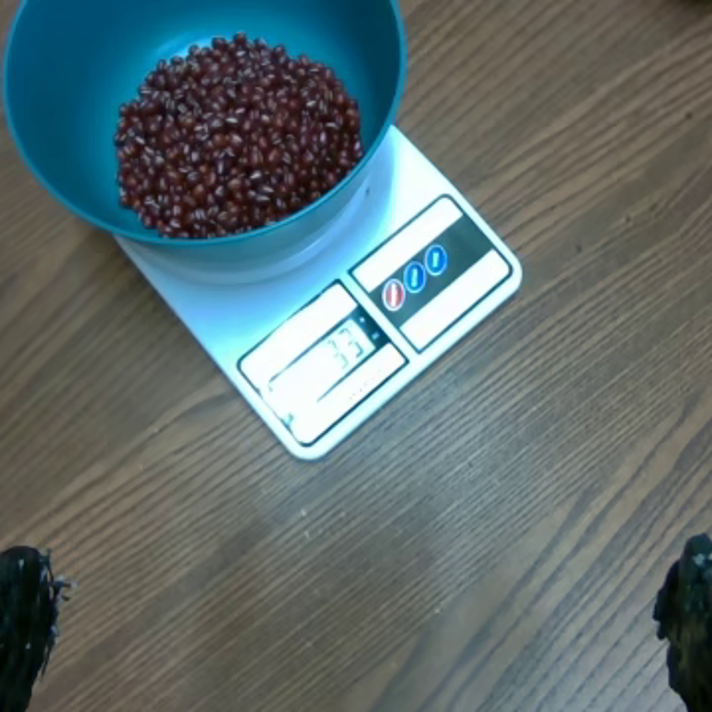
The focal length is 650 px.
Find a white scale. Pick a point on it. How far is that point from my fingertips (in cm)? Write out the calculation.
Where the fingertips would meet: pixel (360, 585), depth ≈ 9.5 cm
White scale: pixel (327, 323), depth ≈ 32.6 cm
Forward = object depth - fingertip depth = 32.6 - 9.5 = 23.1 cm
Right of the fingertips ≈ -1.9 cm
Down from the fingertips ≈ -5.1 cm
Total distance = √(forward² + right² + down²) = √(23.1² + (-1.9)² + (-5.1)²) = 23.7 cm
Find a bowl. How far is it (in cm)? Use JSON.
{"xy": [84, 50], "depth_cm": 30.3}
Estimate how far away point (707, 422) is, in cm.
33.1
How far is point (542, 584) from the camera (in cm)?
31.5
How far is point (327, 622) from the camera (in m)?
0.313
